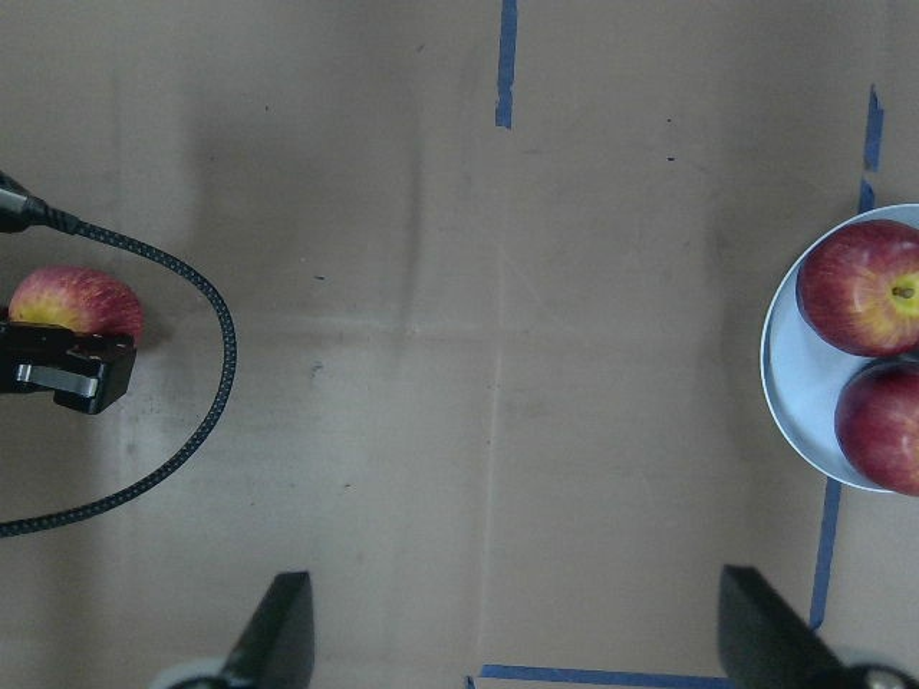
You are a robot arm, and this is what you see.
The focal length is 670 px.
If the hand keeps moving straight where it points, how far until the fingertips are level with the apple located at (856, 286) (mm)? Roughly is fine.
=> roughly 214 millimeters
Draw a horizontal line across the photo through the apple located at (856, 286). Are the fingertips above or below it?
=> below
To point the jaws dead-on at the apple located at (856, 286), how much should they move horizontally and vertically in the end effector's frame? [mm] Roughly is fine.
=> 202 millimeters right; 69 millimeters up
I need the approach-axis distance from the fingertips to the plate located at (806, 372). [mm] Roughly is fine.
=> roughly 274 millimeters
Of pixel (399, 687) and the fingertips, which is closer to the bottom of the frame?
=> pixel (399, 687)
